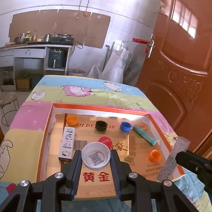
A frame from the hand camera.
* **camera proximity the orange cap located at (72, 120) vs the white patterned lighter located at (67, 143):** white patterned lighter
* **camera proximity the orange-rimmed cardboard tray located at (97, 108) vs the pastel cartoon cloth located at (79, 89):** orange-rimmed cardboard tray
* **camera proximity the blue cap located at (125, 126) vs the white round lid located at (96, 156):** white round lid
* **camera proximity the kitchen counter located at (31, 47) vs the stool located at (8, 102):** stool
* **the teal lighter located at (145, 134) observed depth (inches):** 11
